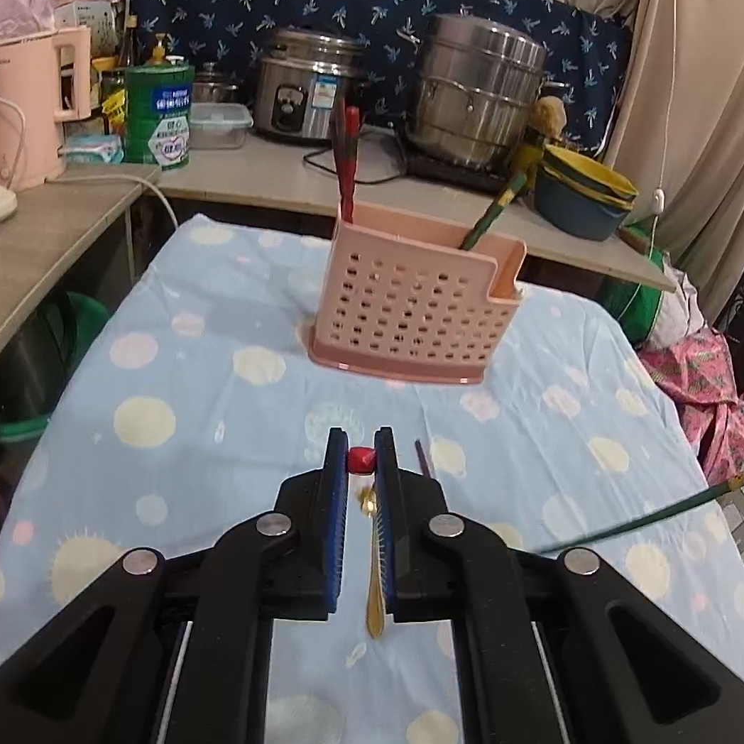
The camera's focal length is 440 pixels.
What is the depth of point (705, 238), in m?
1.088
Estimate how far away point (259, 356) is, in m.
0.401
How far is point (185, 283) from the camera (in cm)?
46.5
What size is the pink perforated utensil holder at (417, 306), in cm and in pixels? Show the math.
Real size ~ 16.1 cm
Opposite edges: (397, 380), (437, 219)
Apparent size = sqrt((437 - 397)**2 + (380 - 219)**2) = 166 px
